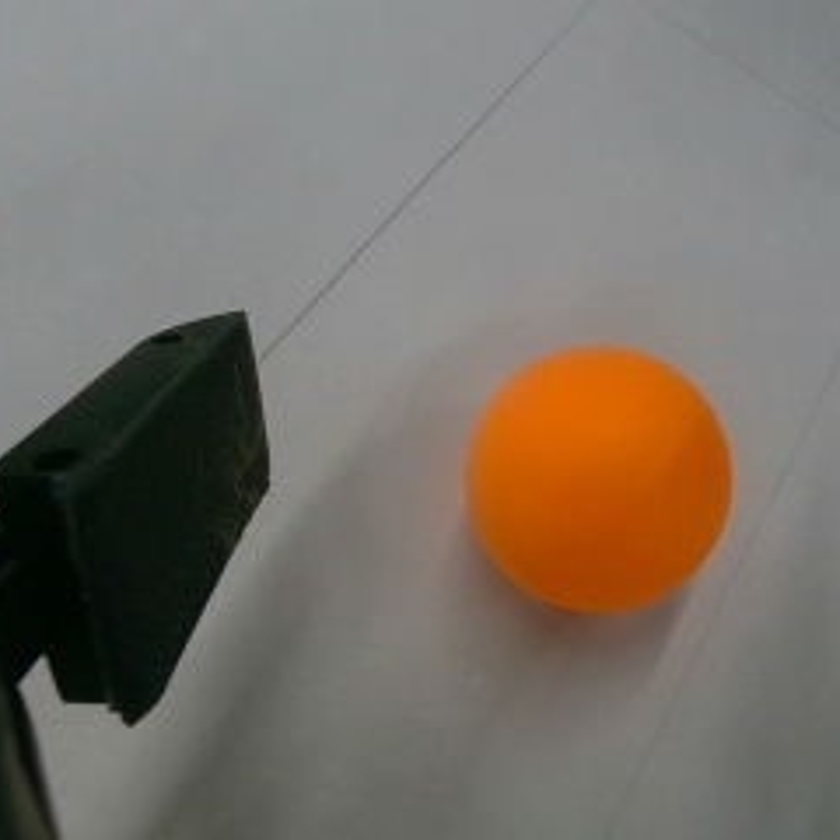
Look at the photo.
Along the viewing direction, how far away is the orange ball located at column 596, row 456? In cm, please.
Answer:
9.9
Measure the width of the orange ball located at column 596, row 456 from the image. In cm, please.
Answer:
3.7
